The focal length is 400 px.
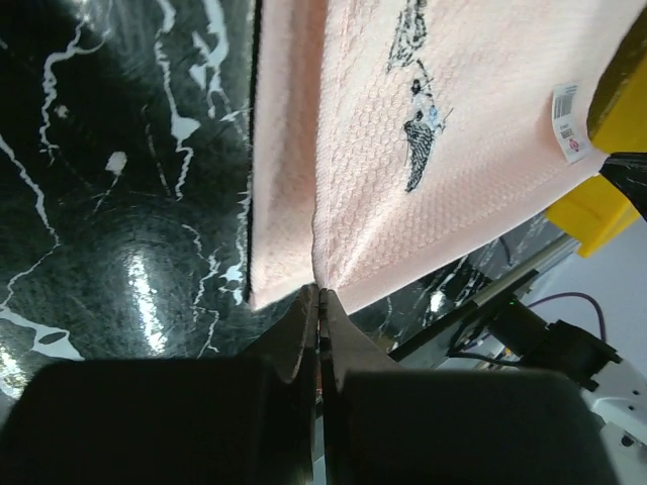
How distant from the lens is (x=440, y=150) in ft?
0.648

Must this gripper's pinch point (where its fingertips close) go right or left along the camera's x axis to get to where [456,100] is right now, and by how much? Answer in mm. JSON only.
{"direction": "right", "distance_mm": 63}

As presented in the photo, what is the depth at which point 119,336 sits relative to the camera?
147 millimetres

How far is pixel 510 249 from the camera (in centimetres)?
44.0

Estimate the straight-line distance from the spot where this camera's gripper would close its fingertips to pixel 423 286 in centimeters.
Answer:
20.0

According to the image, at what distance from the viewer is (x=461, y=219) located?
22.1 cm

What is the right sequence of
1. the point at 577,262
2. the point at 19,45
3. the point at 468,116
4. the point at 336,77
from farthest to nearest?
the point at 577,262 → the point at 468,116 → the point at 336,77 → the point at 19,45

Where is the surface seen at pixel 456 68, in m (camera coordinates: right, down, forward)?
(0.057, -0.078, 0.170)

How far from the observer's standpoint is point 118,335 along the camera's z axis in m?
0.147

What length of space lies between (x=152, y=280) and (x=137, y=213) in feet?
0.098

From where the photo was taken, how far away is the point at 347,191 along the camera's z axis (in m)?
0.166

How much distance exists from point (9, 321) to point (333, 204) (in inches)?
4.54

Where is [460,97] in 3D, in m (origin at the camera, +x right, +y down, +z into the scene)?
(0.064, -0.070, 0.185)

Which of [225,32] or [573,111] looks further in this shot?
[573,111]

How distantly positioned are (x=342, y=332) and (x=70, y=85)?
8.6 centimetres

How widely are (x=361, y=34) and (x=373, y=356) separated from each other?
0.105 m

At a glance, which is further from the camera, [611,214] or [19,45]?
[611,214]

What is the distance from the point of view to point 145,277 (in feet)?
0.452

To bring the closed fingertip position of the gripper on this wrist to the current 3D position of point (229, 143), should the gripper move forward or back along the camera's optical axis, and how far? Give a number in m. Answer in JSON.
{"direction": "back", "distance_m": 0.023}

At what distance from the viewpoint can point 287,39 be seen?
117 mm

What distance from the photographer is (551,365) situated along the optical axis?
1.587 feet

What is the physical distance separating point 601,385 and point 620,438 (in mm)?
60

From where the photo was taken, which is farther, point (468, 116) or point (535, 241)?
point (535, 241)

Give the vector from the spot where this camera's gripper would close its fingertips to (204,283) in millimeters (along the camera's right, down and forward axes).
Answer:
(-47, -4, 10)

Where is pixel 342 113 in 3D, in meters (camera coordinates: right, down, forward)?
(0.006, -0.049, 0.145)

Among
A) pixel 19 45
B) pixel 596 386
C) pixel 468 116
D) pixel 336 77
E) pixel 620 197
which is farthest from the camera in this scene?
pixel 596 386

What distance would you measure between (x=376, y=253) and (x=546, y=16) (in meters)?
0.143
